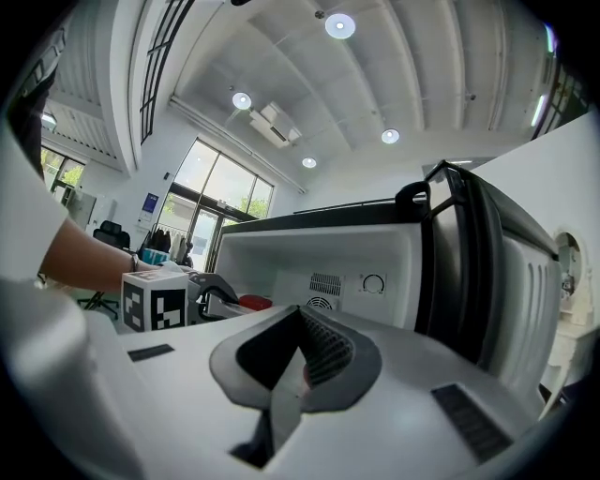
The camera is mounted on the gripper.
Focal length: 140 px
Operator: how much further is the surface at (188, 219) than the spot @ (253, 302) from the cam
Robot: About 2.92 metres
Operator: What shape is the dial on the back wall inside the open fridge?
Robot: Round
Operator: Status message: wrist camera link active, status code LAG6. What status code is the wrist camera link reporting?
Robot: The wrist camera link is reporting status code LAG6.
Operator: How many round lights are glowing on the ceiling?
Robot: Four
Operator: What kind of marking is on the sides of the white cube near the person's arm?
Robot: It has black and white square patterns, like a coded marker.
